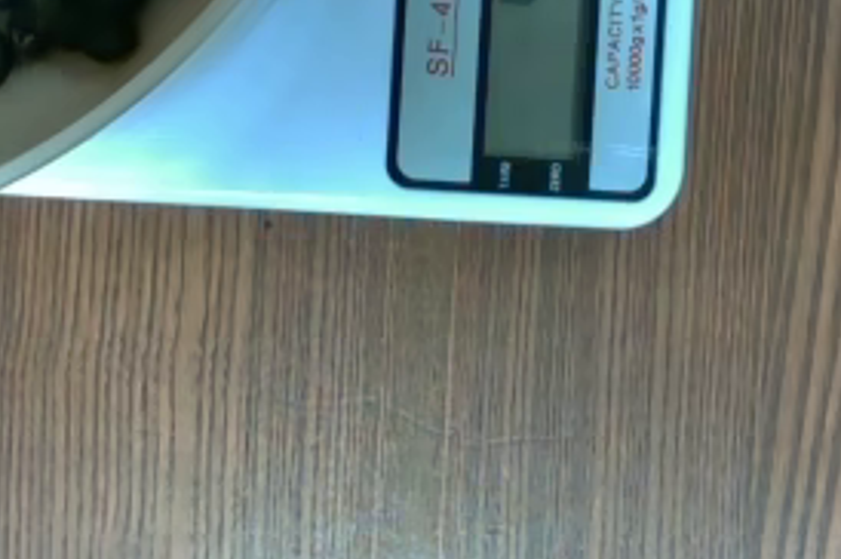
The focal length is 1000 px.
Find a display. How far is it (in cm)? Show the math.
Location: (532, 115)
Opposite edges: (491, 30), (580, 32)
Apparent size = sqrt((580 - 491)^2 + (32 - 30)^2) = 89 px
Actual size: about 1.8 cm
Depth = focal length * actual size / apparent size = 1000 * 1.8 / 89 = 20.2 cm
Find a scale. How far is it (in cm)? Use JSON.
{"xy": [449, 81], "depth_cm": 20.0}
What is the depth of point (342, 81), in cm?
19.7
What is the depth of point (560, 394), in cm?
22.3
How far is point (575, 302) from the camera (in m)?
0.223
